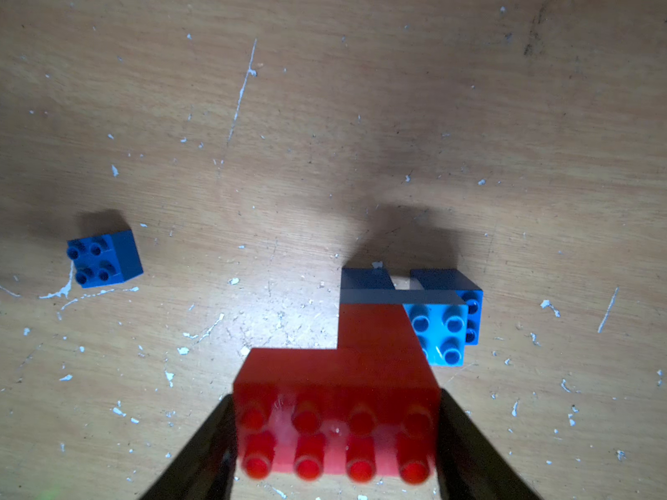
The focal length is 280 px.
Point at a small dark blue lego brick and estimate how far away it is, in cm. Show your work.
Pixel: (105, 257)
Edges: (100, 236), (109, 284)
Span in the image = sqrt((109 - 100)^2 + (284 - 236)^2) = 49 px
Physical span ≈ 3.0 cm
Depth = focal length * physical span / span in the image = 280 * 3.0 / 49 = 17.1 cm
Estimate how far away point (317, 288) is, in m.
0.198
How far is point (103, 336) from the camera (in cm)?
21.9
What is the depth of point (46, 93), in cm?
18.4
